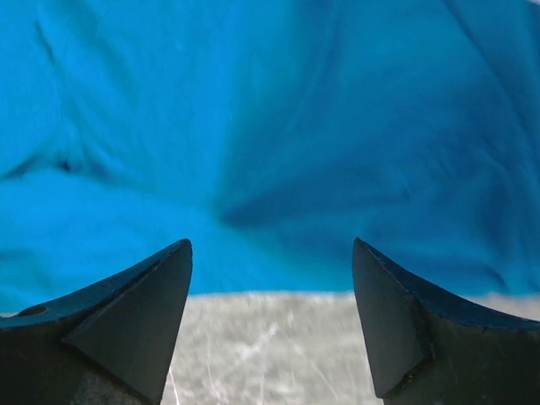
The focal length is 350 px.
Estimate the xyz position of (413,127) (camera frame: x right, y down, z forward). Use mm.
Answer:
(61, -32, 146)

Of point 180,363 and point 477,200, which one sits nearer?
point 477,200

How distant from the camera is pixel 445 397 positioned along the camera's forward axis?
0.065 meters

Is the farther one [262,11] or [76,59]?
[76,59]

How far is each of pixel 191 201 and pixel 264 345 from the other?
0.108 m

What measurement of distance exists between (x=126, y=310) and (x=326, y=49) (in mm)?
122

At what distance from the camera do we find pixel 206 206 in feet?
0.643

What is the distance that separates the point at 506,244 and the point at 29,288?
0.328m

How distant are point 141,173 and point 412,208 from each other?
14.5cm

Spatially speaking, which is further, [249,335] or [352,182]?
[249,335]

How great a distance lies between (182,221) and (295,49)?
0.113 m

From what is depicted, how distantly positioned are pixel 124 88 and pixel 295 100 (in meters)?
0.090

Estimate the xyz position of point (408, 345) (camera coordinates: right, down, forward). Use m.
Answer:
(0.032, 0.033, 0.079)

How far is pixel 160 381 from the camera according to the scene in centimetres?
11.3

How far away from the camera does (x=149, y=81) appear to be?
17.4 cm

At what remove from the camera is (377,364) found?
10.6 cm

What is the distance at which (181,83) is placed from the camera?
17.0cm

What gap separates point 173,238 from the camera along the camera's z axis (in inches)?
8.39

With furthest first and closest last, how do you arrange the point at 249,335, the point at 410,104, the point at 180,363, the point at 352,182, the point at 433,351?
1. the point at 180,363
2. the point at 249,335
3. the point at 352,182
4. the point at 410,104
5. the point at 433,351

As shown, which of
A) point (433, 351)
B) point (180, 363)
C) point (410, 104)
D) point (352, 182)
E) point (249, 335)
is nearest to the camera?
point (433, 351)

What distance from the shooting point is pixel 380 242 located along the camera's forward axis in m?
0.173

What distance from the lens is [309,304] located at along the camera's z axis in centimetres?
20.4

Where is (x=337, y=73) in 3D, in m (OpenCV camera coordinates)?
(0.029, -0.054, 0.147)
